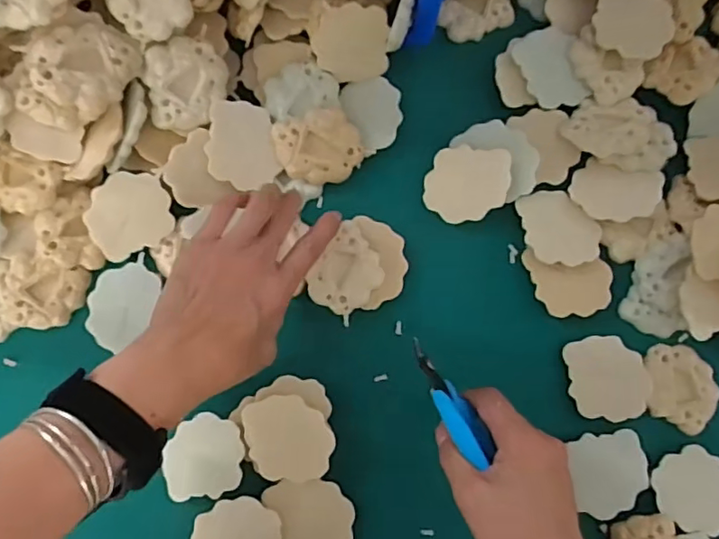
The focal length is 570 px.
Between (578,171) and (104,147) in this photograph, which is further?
(578,171)

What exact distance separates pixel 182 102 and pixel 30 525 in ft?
0.92

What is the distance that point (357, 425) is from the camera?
431 mm

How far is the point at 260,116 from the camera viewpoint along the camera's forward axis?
1.407 feet

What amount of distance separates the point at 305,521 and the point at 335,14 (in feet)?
1.19

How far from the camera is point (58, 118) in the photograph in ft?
1.30

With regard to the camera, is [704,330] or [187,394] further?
[704,330]

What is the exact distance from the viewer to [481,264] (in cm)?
44.2

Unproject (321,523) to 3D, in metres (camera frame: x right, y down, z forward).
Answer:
(-0.028, 0.183, 0.412)

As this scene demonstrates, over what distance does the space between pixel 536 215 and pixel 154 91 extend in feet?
0.96

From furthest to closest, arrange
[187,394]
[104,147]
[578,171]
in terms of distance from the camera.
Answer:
[578,171], [104,147], [187,394]

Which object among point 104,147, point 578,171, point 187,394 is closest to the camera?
point 187,394

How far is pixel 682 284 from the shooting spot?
409mm

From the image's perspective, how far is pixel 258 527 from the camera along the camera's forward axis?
405 mm

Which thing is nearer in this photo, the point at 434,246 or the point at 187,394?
the point at 187,394

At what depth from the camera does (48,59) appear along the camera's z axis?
370 millimetres

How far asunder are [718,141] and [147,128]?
42.9 cm

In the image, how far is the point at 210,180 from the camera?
0.42 metres

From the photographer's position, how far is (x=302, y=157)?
1.408 ft

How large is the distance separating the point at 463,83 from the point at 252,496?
0.35m

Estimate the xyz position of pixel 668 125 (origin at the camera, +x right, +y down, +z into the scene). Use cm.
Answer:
(23.7, -11.0, 44.1)

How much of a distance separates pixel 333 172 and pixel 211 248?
0.13 metres

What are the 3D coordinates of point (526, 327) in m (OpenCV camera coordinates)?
(0.127, 0.044, 0.436)
